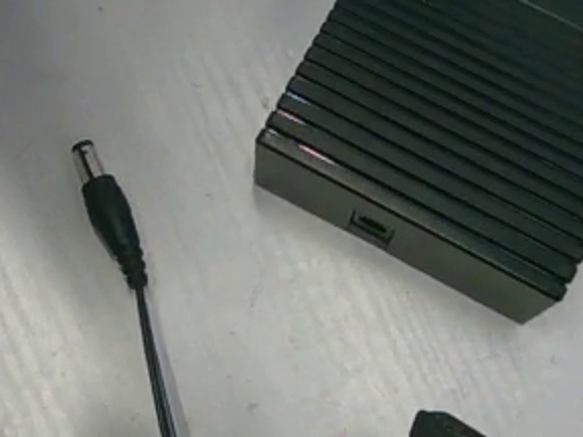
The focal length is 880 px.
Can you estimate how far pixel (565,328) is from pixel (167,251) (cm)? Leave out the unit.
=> 8.7
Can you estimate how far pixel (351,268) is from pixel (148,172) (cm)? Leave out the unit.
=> 5.0
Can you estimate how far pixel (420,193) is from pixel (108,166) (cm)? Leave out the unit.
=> 7.2
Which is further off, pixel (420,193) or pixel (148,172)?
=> pixel (148,172)
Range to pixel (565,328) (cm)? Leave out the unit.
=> 19.1
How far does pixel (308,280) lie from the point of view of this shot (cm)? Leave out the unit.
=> 19.3
